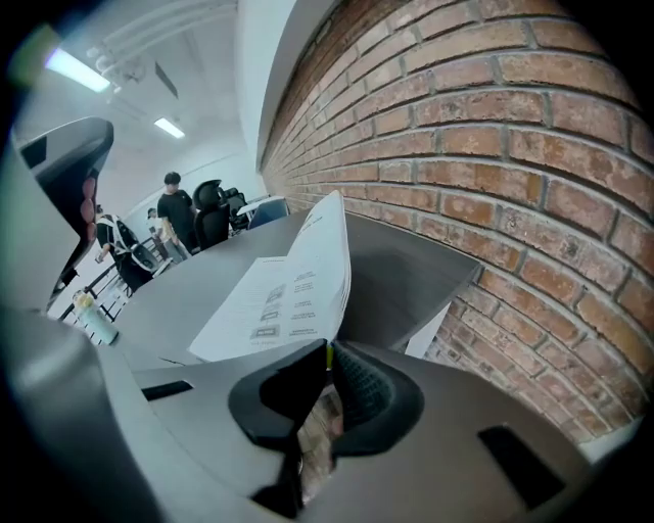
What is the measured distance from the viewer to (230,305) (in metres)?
0.266

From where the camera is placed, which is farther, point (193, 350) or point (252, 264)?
point (252, 264)

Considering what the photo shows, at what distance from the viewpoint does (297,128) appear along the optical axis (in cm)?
72.4

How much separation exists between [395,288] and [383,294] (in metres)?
0.024

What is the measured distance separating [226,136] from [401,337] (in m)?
5.224

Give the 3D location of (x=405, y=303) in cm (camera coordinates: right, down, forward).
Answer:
(10.9, 5.9, 20.4)

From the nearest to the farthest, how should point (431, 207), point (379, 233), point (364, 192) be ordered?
point (431, 207)
point (379, 233)
point (364, 192)

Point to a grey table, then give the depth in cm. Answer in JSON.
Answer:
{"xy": [409, 270], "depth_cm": 26.0}

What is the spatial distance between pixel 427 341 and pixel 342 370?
1.516ft

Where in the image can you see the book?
[291, 281]

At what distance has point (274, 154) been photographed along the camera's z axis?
1525mm

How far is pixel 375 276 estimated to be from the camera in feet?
0.884

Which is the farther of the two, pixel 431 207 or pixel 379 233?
pixel 379 233

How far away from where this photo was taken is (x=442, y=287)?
0.207 meters

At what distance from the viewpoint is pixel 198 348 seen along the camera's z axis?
0.608 feet

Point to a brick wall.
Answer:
(489, 152)

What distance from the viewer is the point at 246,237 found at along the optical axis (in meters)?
0.676

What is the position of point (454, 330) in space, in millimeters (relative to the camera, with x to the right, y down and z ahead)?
(344, 185, 335)

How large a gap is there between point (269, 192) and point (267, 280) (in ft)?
12.819

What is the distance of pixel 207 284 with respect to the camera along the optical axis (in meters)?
0.380
